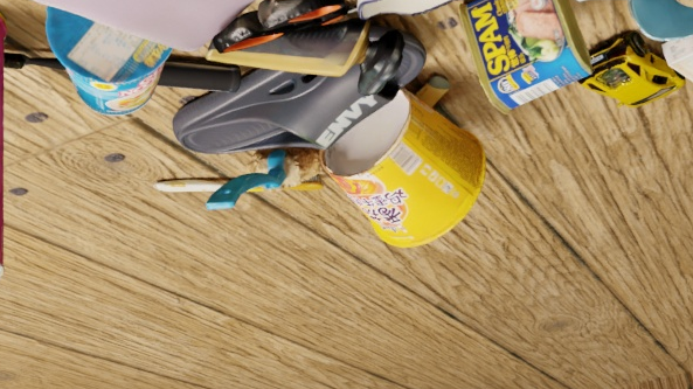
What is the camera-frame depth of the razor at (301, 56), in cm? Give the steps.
Edge pixels: (213, 48), (387, 86)
True size across the view ≈ 15.0 cm
Size in pixels = √((387 − 213)² + (86 − 48)²) = 178 px
Focal length ≈ 1070 px
Depth = focal length × true size ÷ size in pixels = 1070 × 15.0 ÷ 178 = 90.2 cm
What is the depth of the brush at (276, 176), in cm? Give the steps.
Edge pixels: (209, 196), (322, 170)
True size across the view ≈ 11.0 cm
Size in pixels = √((322 − 209)² + (196 − 170)²) = 116 px
Depth = focal length × true size ÷ size in pixels = 1070 × 11.0 ÷ 116 = 101.5 cm
